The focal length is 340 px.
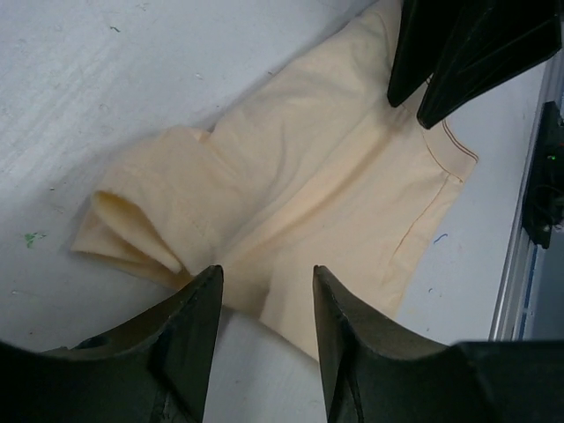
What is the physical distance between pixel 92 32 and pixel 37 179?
6.0cm

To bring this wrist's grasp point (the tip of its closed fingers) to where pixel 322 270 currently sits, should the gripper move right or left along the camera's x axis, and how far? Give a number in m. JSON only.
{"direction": "right", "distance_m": 0.022}

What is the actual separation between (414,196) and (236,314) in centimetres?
16.7

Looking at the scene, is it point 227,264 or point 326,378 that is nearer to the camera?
point 326,378

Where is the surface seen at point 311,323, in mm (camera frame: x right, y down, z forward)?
(13, 62, 194)

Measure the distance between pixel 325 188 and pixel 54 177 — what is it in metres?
0.134

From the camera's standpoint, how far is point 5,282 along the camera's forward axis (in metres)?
0.112

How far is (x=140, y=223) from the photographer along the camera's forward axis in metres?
0.135

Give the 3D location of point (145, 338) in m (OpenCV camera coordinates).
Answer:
(-0.031, 0.027, 0.074)

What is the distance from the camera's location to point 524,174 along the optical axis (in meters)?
0.419

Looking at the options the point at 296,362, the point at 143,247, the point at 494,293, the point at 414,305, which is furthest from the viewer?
the point at 494,293

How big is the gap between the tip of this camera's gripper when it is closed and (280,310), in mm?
43

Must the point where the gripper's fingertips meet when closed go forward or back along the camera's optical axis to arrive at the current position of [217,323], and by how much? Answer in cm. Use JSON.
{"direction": "back", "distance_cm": 2.0}

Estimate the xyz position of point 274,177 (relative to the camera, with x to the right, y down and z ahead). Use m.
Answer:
(-0.007, -0.019, 0.181)

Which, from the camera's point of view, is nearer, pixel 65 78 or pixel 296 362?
pixel 65 78

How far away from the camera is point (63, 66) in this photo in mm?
124

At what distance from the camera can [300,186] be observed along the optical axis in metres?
0.192

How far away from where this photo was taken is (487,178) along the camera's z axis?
1.149 feet

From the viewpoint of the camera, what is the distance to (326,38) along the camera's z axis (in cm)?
20.9

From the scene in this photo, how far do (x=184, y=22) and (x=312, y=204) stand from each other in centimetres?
11.0

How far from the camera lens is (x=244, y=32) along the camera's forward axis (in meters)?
0.172

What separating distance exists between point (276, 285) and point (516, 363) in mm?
152

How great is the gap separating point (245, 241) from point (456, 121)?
0.244 metres

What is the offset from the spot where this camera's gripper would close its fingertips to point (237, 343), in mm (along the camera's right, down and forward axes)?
(-16, 38, 17)

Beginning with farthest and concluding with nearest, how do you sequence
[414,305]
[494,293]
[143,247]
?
[494,293]
[414,305]
[143,247]

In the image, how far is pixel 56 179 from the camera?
12.2cm

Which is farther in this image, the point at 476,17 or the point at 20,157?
the point at 476,17
